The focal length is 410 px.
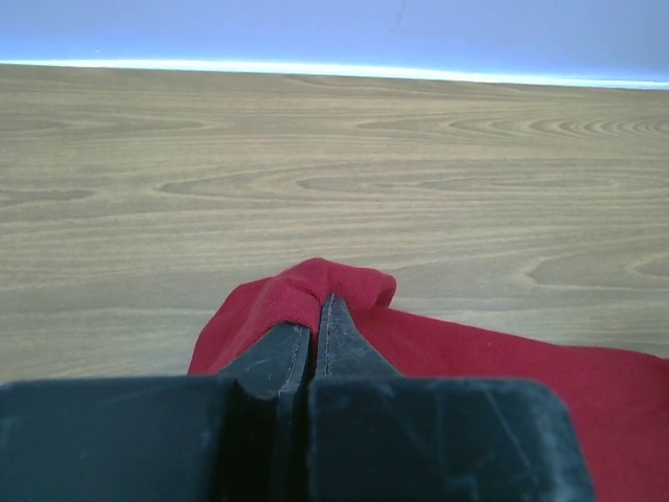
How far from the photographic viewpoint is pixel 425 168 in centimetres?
39.2

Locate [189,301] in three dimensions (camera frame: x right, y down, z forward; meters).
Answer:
(-0.112, 0.034, 0.311)

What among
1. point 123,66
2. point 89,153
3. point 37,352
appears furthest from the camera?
point 123,66

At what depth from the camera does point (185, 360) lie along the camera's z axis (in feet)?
0.957

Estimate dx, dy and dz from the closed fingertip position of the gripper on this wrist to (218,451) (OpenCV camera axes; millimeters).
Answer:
(-5, 2, -112)

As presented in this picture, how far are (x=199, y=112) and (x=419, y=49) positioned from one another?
238 mm

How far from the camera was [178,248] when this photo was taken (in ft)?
1.077

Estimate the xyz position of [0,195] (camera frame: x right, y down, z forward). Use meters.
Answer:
(-0.275, -0.051, 0.330)

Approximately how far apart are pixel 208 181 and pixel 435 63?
28.0 cm

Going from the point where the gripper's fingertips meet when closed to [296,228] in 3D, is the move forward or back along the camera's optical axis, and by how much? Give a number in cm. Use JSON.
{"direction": "forward", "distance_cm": 19.9}

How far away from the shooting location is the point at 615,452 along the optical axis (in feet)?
0.949

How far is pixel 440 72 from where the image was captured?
0.453 meters

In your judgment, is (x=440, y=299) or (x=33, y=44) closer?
(x=440, y=299)

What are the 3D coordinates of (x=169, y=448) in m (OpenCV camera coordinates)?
(-0.013, 0.015, 0.031)

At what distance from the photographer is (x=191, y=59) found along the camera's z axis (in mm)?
414

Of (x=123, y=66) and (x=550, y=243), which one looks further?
(x=123, y=66)

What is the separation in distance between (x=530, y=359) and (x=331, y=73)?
0.336m

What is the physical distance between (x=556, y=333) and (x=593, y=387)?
47mm

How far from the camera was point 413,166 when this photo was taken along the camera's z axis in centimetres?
39.2

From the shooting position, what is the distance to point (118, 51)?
0.399m

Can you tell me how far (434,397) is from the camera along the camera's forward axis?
0.033 meters

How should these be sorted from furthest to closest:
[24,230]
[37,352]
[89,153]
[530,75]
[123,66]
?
[530,75], [123,66], [89,153], [24,230], [37,352]

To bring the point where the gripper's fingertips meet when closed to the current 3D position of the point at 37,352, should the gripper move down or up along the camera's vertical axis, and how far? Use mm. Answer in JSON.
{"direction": "down", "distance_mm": 51}

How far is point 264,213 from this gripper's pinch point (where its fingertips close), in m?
0.216

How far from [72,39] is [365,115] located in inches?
11.35

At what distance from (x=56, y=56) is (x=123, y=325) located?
11.47 inches

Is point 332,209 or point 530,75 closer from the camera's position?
point 332,209
